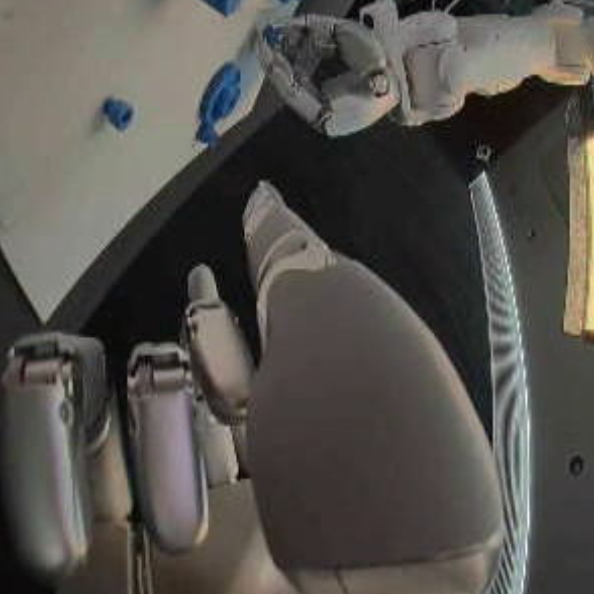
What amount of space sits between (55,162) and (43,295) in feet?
0.34

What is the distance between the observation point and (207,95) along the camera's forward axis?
9.62 inches

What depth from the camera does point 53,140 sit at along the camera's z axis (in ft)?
0.33

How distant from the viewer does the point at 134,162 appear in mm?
201

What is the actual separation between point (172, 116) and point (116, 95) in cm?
9.1

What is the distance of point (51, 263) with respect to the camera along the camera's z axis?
0.15 meters

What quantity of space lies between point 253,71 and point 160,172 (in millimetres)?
176

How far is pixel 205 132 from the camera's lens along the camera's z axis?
0.28m

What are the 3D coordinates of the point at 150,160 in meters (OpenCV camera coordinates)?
(-0.139, -0.107, 0.227)

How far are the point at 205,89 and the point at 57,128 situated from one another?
0.567 ft

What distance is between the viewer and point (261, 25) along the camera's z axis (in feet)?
0.81

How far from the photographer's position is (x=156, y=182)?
0.883 ft

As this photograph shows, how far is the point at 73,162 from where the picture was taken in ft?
0.42

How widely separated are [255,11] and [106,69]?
0.578 ft

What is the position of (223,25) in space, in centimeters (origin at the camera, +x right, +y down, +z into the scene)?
(-6.1, -19.0, 18.8)

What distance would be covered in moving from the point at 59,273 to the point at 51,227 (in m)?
0.05

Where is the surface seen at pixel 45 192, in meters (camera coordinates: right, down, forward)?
(-0.147, -0.052, 0.114)

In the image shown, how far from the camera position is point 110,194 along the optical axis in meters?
0.19
